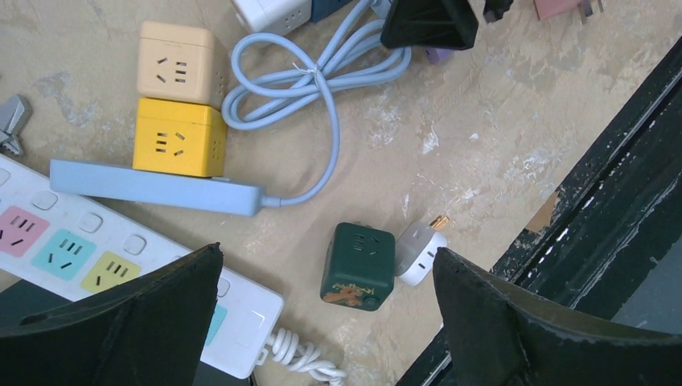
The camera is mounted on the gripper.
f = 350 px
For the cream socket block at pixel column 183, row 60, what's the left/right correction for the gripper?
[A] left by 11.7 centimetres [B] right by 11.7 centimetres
[A]

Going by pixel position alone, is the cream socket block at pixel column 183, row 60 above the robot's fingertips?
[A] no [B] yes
[B]

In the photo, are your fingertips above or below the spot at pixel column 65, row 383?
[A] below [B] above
[B]

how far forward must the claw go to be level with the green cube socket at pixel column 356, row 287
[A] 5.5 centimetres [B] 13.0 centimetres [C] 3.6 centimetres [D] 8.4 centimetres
[A]

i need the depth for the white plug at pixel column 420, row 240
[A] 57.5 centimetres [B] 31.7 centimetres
[B]

